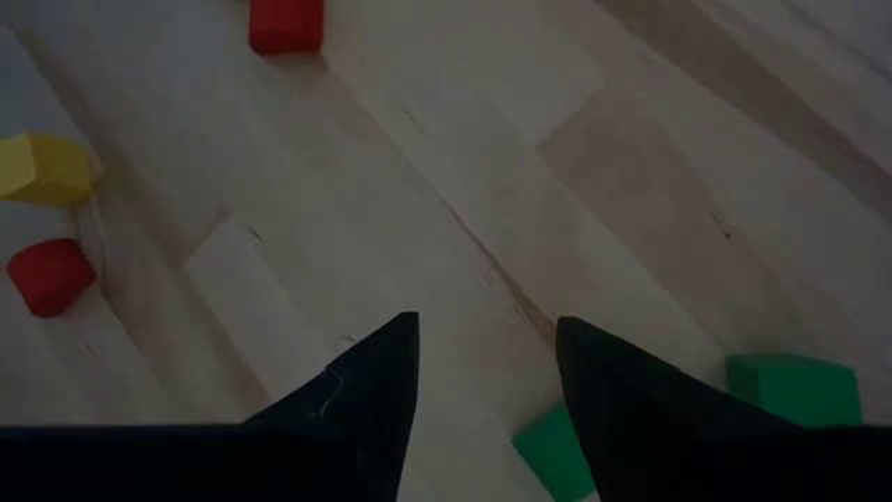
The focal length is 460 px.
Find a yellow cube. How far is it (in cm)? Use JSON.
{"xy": [45, 161], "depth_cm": 24.6}
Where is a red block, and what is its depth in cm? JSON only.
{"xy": [50, 272], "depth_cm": 24.9}
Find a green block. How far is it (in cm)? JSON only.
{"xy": [800, 388], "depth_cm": 15.5}
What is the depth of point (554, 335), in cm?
20.3
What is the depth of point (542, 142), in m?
0.210
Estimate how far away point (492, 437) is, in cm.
20.6
